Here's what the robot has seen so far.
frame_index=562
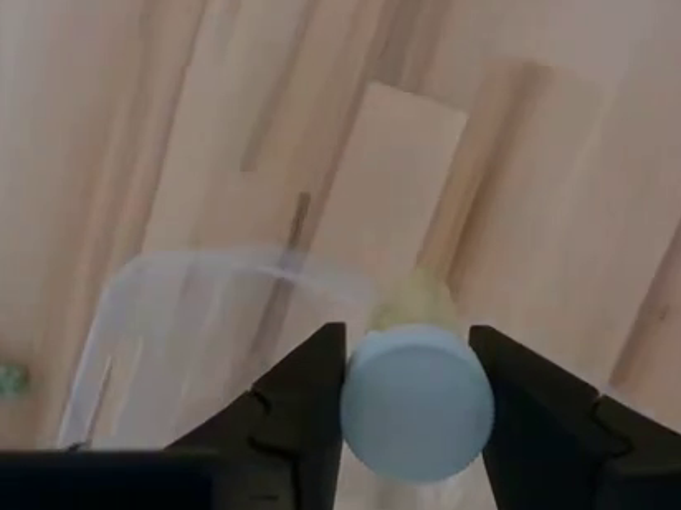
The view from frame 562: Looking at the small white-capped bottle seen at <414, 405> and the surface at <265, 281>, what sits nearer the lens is the small white-capped bottle seen at <414, 405>.
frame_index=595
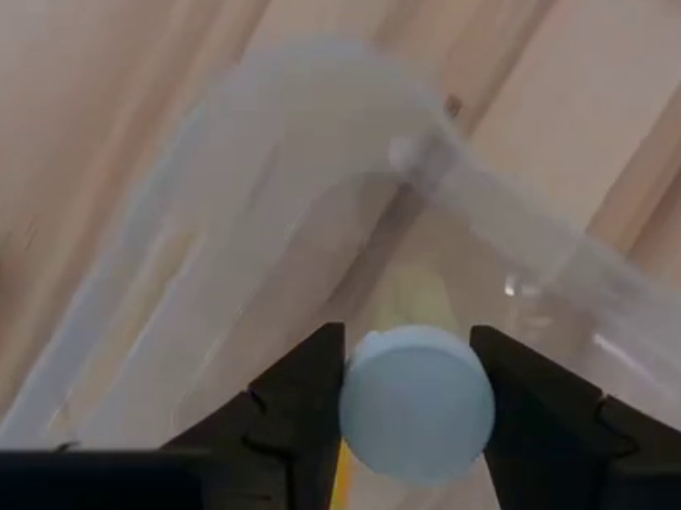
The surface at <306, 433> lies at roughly 0.07 m from the camera.
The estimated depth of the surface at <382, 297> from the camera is 0.16 m.
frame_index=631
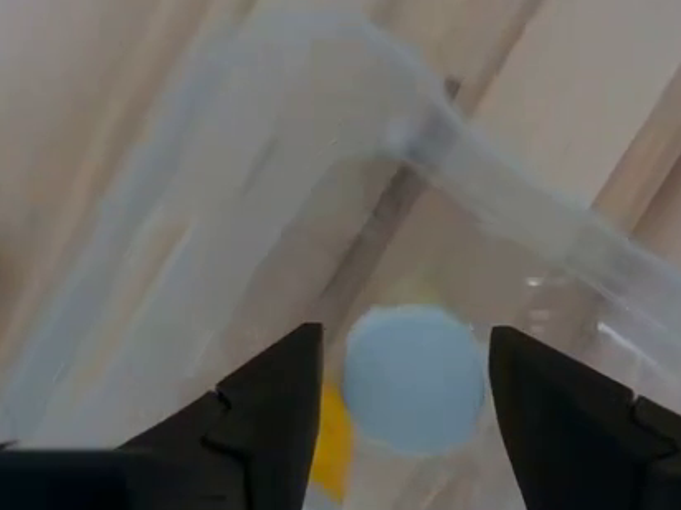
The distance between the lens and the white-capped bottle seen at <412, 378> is 0.10 m.
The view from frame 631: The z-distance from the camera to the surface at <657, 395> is 0.15 m.
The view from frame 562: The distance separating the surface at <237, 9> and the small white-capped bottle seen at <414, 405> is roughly 0.18 m.
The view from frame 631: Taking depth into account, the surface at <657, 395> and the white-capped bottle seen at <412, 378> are 0.10 m apart.
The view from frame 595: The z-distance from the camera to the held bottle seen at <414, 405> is 0.08 m.
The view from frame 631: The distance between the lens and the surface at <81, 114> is 0.16 m.
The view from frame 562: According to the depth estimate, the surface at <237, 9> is 0.21 m from the camera.
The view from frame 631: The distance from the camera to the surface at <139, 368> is 0.17 m.
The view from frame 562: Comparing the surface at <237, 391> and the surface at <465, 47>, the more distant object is the surface at <237, 391>.
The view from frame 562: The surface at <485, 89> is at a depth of 0.20 m.
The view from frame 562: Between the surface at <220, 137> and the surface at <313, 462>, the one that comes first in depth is the surface at <313, 462>.
